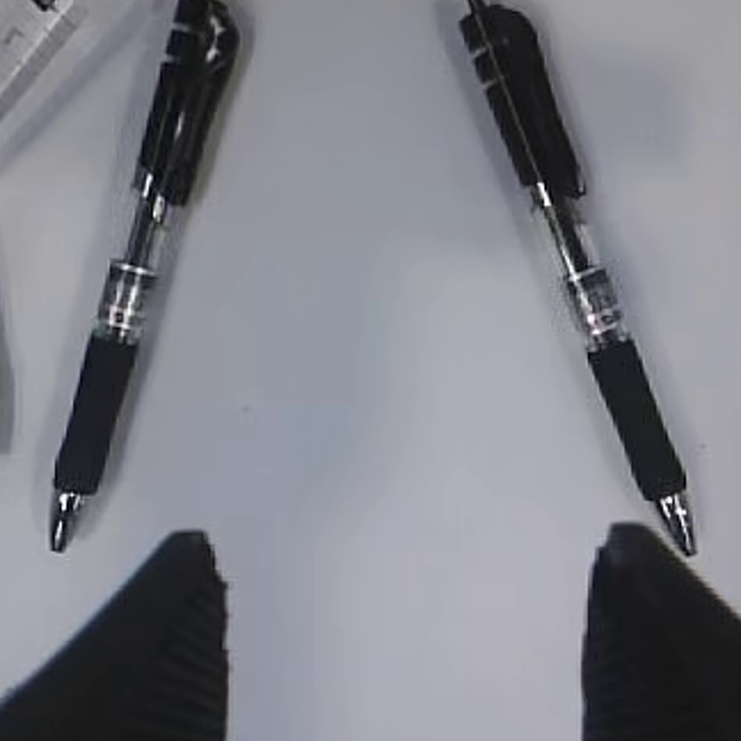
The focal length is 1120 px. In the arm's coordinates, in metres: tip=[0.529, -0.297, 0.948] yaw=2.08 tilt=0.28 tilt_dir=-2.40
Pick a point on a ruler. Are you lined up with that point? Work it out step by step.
Ruler: pixel (8, 12)
Going straight down, the gripper lands at: (426, 333)
Offset right in the image ≈ -0.097 m
Offset up in the image ≈ 0.076 m
Image right, in the arm's axes = (cos(yaw), sin(yaw)) = (cos(2.08), sin(2.08)) = (-0.487, 0.873)
Image up, in the arm's axes = (-sin(yaw), cos(yaw)) = (-0.873, -0.487)
Move = offset right · image right + offset up · image up = -0.097 · (-0.487, 0.873) + 0.076 · (-0.873, -0.487) = (-0.019, -0.122) m
New position = tip + move = (0.529, -0.297) + (-0.019, -0.122) = (0.510, -0.419) m
Distance to move = √((-0.019)² + (-0.122)²) = 0.123 m
Lined up (within 0.02 m)? 0.123 ≥ 0.02, so no
